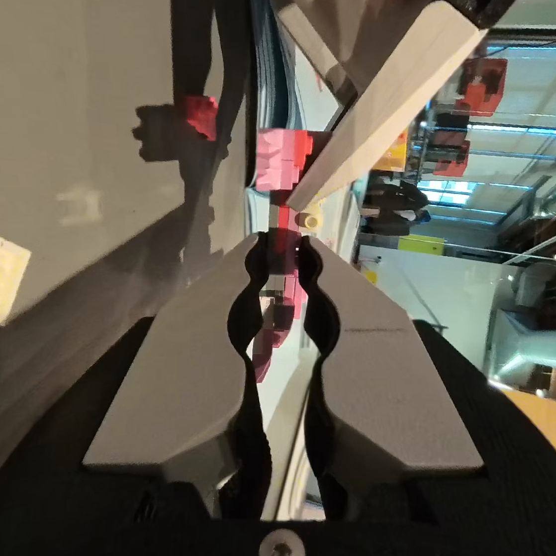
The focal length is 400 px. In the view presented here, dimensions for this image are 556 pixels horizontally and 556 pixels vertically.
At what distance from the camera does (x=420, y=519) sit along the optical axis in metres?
0.061

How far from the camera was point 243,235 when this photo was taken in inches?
8.06

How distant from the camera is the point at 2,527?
5.8 cm

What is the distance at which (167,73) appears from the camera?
0.124 metres

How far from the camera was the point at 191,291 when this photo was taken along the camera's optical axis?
106 mm

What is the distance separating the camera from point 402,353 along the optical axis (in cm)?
8.5

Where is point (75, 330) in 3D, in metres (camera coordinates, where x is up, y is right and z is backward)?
(-0.014, -0.053, -0.107)

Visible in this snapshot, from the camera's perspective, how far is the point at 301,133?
0.355 ft

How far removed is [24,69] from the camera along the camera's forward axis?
8.1cm

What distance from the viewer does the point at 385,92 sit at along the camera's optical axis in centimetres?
10.1
